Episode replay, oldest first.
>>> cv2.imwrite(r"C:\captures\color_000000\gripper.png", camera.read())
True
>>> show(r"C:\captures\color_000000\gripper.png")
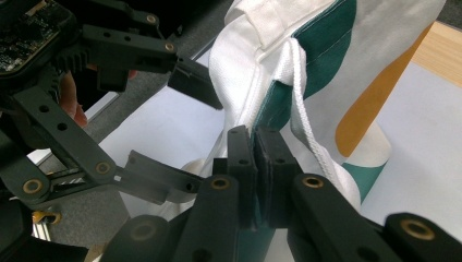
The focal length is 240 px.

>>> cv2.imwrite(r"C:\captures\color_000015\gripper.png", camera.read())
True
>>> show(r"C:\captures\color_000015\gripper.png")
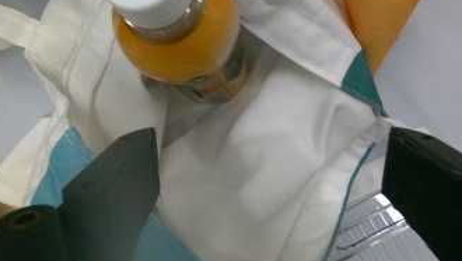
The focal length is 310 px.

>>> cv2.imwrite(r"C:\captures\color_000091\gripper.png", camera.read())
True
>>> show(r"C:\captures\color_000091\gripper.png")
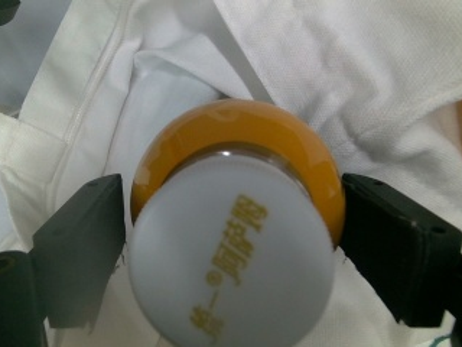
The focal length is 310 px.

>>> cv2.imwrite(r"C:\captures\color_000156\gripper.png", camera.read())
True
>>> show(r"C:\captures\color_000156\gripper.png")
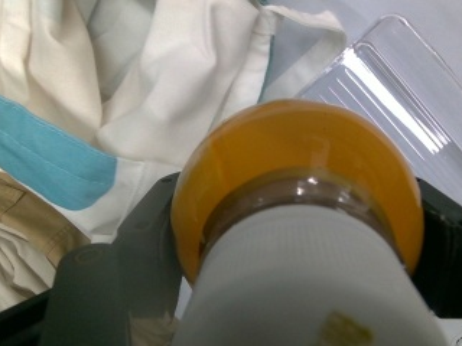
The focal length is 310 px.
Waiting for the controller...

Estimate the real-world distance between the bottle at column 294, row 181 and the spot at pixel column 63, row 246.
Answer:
Around 44 centimetres.
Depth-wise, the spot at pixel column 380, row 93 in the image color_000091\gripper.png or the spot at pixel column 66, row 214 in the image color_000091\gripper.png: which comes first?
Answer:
Closer: the spot at pixel column 66, row 214 in the image color_000091\gripper.png
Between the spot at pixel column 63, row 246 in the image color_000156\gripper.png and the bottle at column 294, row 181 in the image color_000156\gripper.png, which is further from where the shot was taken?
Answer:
The spot at pixel column 63, row 246 in the image color_000156\gripper.png is further.
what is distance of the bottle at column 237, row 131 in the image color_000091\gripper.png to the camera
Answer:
Close to 7 centimetres.
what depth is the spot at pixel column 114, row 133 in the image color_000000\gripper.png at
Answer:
Around 49 centimetres.
